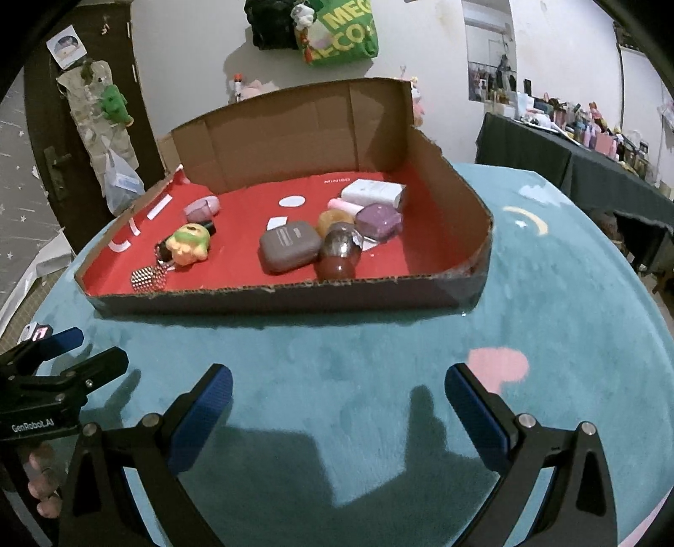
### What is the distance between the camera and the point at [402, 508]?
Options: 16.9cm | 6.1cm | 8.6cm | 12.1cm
8.6cm

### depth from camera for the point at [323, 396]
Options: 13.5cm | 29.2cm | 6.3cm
13.5cm

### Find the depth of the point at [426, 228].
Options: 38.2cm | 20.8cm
20.8cm

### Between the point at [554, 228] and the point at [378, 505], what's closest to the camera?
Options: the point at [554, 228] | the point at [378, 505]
the point at [378, 505]

